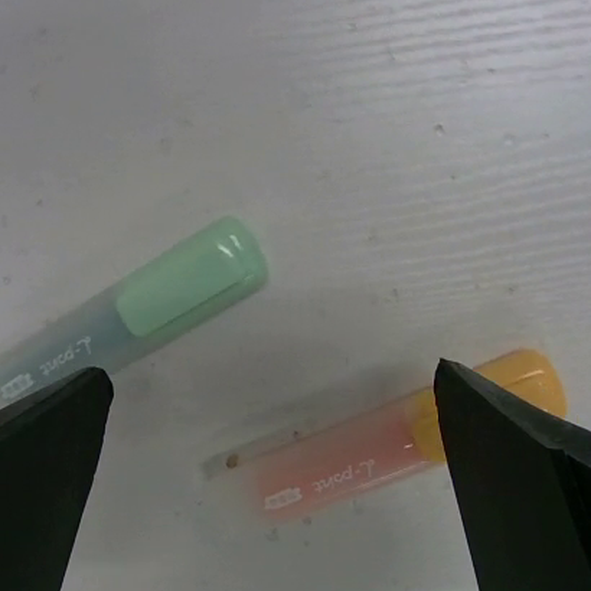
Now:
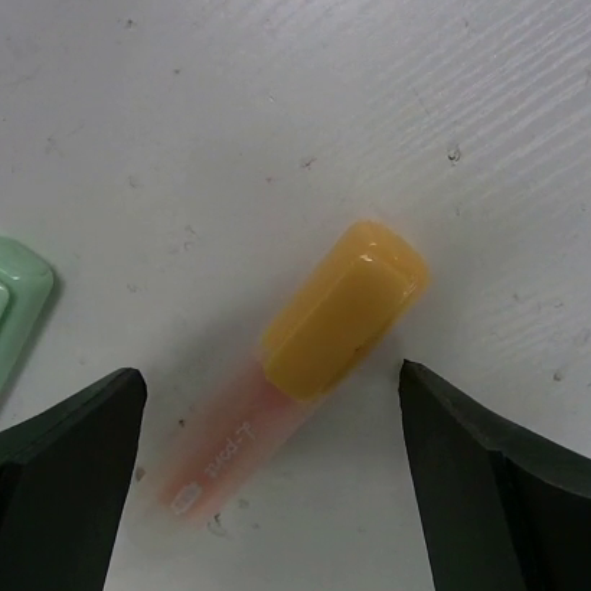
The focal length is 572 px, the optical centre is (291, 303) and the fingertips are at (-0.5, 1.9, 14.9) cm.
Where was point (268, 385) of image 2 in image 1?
[406, 437]
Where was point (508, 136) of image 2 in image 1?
out of view
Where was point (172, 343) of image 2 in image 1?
[325, 370]
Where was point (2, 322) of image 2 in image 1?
[222, 291]
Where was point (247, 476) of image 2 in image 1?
[334, 501]
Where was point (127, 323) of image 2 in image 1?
[299, 338]
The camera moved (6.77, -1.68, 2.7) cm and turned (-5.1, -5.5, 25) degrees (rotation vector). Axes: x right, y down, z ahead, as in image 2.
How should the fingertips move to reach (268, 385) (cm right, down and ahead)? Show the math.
In image 1: (406, 437)
Lens distortion: small
Without the rotation = (406, 437) rotated by (5.1, 5.5, -25) degrees = (497, 315)
Parallax in x = 497 − 268 = 229 px
Pixels from centre = 497 − 291 = 206 px
Depth = (focal length × move right − pixels from centre × move ahead) / parallax = (572 × 6.77 − 206 × 2.7) / 229 = (3872.44 − 556.2) / 229 = 3316.24 / 229 = 14.5 cm
Right of the camera = (x − centre x) × depth / focal length = (268 − 291) × 14.5 / 572 = -0.6 cm
Down from the camera = (y − centre y) × depth / focal length = (385 − 303) × 14.5 / 572 = 2.1 cm
Offset = (right, down, depth) − fingertips = (-0.6, 2.1, 14.5) − (-0.5, 1.9, 14.9) = (-0.1, 0.2, -0.4) cm
Would closing now pinch that exact spot? yes
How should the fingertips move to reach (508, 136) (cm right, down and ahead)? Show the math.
In image 1: out of view, so can't triangulate
Depth by eye ≈ 13.1 cm
Right of the camera = (x − centre x) × depth / focal length = (508 − 291) × 13.1 / 572 = 5.0 cm
Down from the camera = (y − centre y) × depth / focal length = (136 − 303) × 13.1 / 572 = -3.8 cm
Offset = (right, down, depth) − fingertips = (5.0, -3.8, 13.1) − (-0.5, 1.9, 14.9) = (5.5, -5.7, -1.8) cm
Would closing now pinch that exact spot? no
